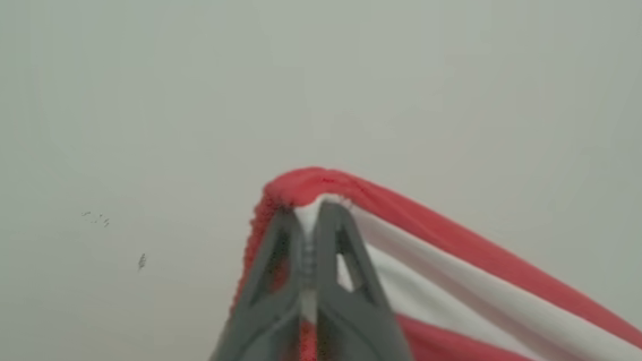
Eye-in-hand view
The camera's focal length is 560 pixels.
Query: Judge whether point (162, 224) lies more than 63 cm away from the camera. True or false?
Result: False.
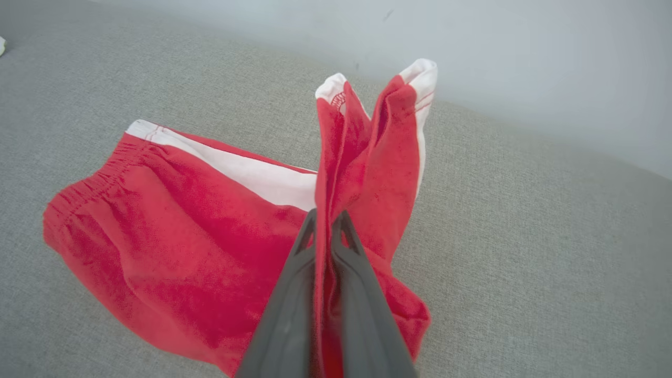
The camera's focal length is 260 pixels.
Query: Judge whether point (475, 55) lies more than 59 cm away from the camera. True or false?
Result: False.
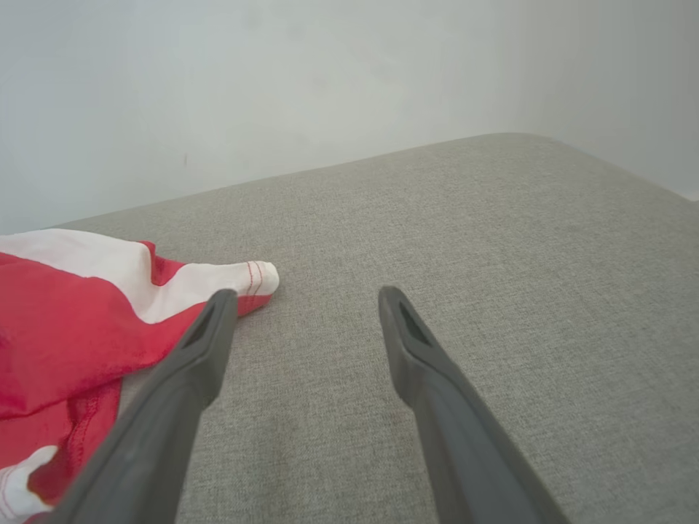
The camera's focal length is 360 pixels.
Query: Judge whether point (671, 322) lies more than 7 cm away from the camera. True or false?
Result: True.
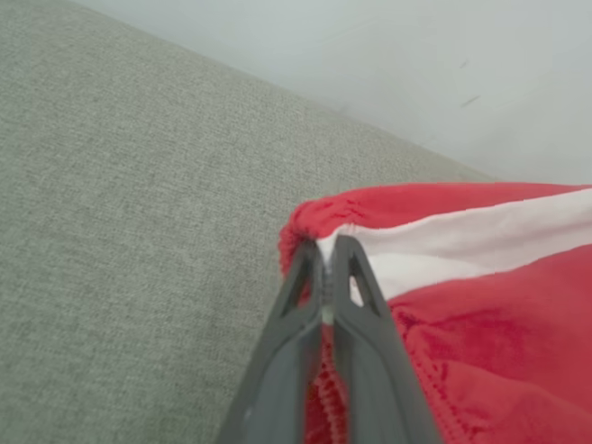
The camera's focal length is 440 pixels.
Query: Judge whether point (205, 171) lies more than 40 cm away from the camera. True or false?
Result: False.
